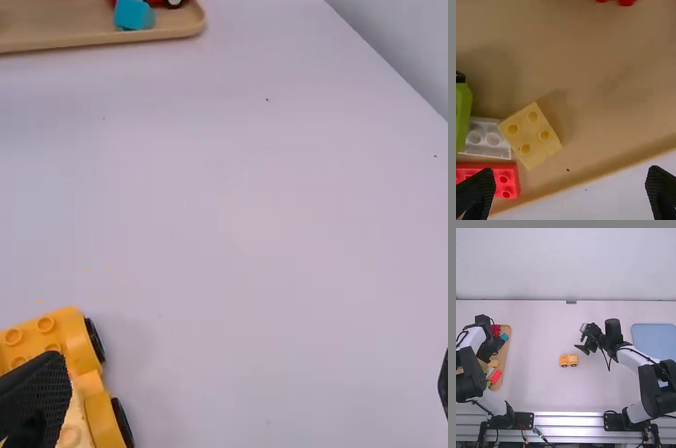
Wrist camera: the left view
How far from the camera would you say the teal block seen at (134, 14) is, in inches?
Estimated at 16.2 inches.
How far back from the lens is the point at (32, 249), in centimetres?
The point at (32, 249) sits about 26.7 centimetres away.
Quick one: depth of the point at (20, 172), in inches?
Roughly 12.0 inches from the viewpoint.
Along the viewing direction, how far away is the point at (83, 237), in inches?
Approximately 10.8 inches.
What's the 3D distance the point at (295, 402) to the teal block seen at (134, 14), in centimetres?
That's roughly 39.8 centimetres.
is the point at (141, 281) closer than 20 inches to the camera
Yes.
